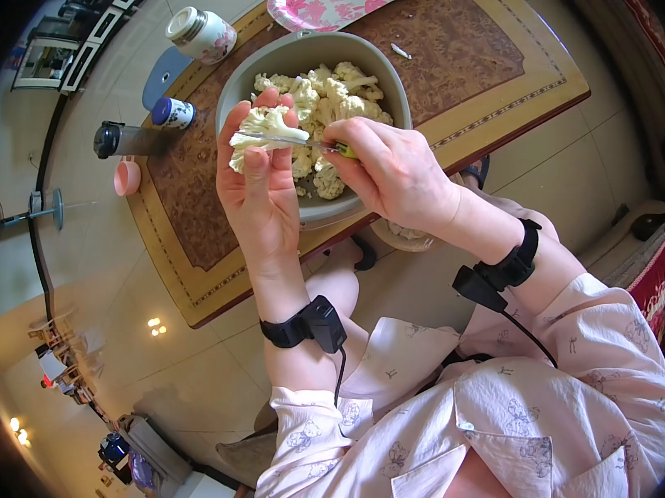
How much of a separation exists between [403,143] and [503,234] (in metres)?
0.13

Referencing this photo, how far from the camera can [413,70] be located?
322mm

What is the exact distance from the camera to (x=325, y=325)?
9.91 inches

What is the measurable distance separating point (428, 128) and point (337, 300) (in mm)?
328

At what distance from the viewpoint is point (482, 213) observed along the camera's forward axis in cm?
20.8

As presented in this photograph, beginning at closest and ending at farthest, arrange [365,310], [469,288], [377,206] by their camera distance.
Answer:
[377,206] → [469,288] → [365,310]

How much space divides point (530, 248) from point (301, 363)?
0.944 feet

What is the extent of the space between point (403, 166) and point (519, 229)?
0.481 feet

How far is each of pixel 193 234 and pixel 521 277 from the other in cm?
56.6

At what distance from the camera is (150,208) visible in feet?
1.67

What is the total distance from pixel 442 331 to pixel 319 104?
41.6 centimetres

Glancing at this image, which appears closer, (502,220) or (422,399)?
(502,220)

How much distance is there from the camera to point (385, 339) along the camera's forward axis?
0.41m

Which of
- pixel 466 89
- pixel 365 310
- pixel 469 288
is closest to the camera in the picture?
pixel 469 288

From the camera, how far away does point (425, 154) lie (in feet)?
0.58

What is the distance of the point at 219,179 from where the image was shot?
0.673 ft

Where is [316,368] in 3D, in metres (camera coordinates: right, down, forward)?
(-0.022, 0.150, 0.297)

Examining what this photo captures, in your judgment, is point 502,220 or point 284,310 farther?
point 284,310

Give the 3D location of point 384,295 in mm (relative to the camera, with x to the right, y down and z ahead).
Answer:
(164, 149, 788)

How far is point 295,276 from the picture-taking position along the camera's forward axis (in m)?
0.27

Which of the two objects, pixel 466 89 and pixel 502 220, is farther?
pixel 466 89

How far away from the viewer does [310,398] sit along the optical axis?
0.960 ft

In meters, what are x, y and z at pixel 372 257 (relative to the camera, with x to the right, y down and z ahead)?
(0.122, 0.025, 0.783)
